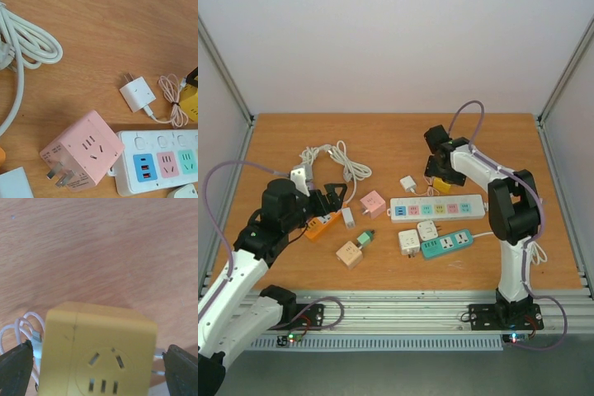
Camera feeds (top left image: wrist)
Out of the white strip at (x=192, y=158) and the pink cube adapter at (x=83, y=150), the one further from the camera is the white strip.
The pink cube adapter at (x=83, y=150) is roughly 7.8 cm across.
